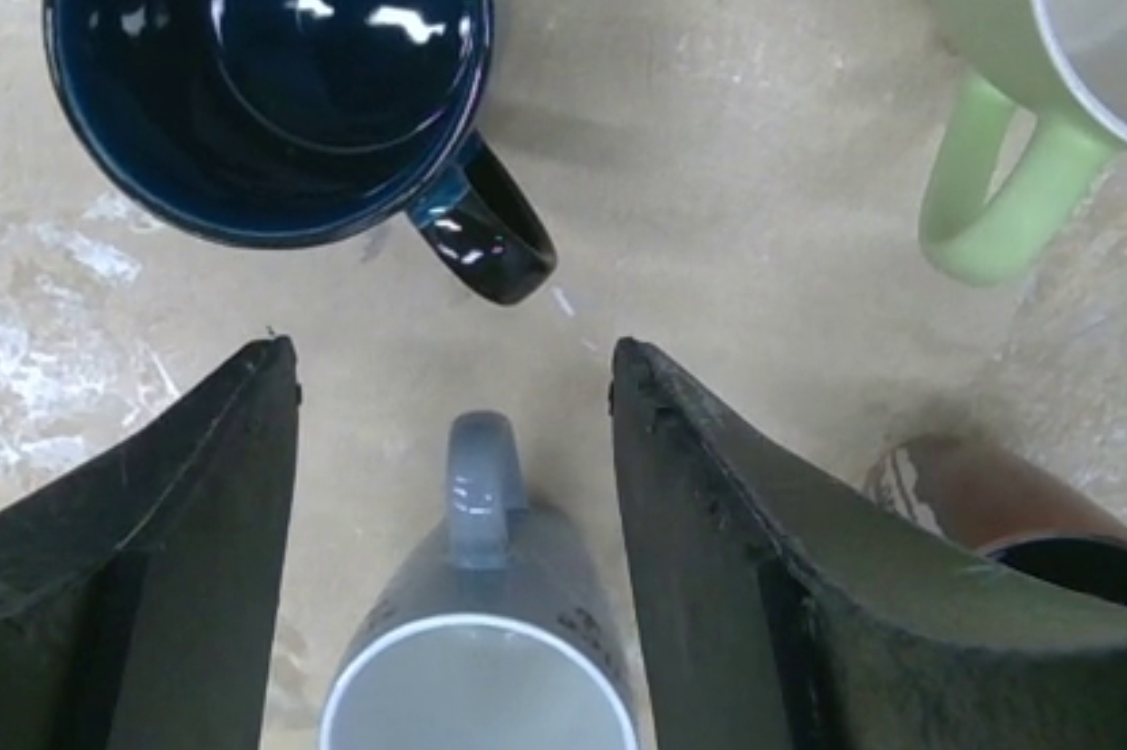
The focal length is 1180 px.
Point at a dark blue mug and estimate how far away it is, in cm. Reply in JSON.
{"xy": [267, 9], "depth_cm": 30.9}
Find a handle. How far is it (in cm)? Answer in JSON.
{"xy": [476, 218], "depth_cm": 23.9}
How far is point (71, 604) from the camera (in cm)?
7.0
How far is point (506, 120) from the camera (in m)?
0.31
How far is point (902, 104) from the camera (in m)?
0.30
